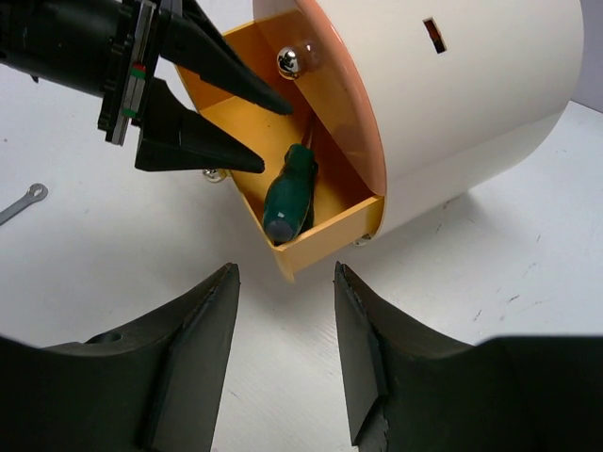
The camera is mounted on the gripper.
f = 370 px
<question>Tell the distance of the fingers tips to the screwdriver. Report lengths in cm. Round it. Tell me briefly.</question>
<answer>From the end effector fingertips to the screwdriver it is 10 cm.</answer>
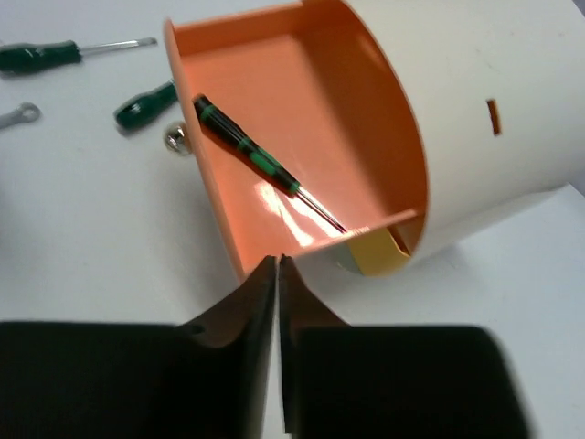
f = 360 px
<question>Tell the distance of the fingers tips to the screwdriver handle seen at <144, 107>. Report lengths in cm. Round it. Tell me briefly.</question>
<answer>From the end effector fingertips to the screwdriver handle seen at <144, 107> it is 37 cm.</answer>
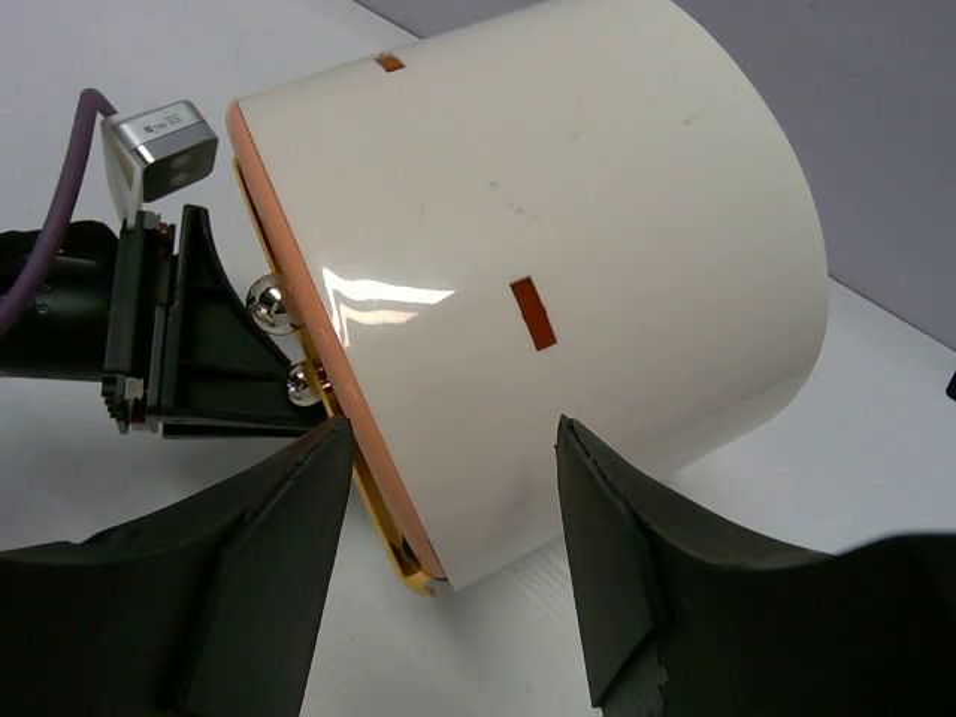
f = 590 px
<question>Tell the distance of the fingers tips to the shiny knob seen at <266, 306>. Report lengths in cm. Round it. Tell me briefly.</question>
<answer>From the end effector fingertips to the shiny knob seen at <266, 306> it is 10 cm.</answer>
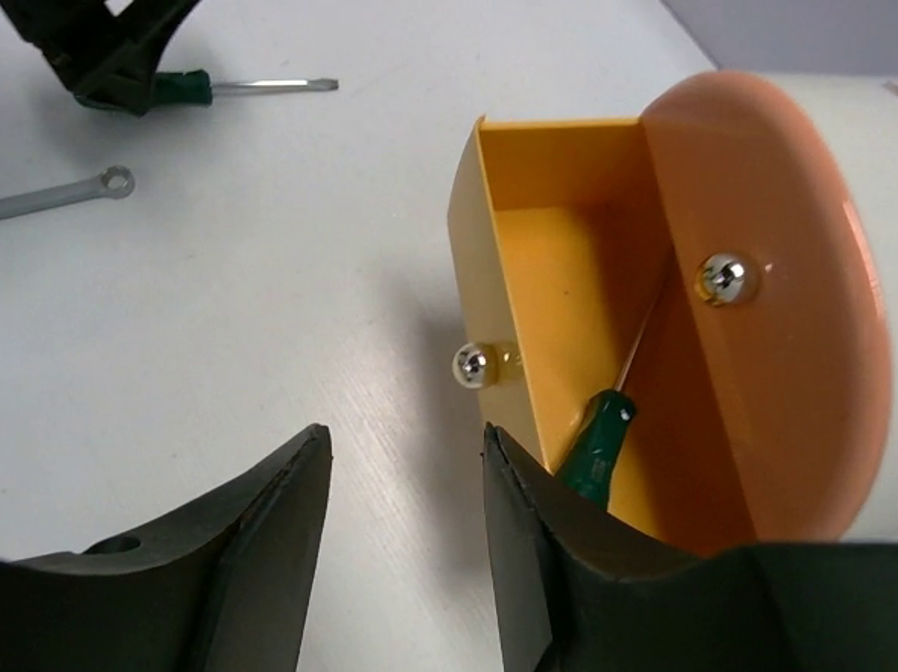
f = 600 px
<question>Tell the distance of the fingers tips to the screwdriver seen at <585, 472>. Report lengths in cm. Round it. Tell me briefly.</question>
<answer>From the end effector fingertips to the screwdriver seen at <585, 472> it is 16 cm.</answer>
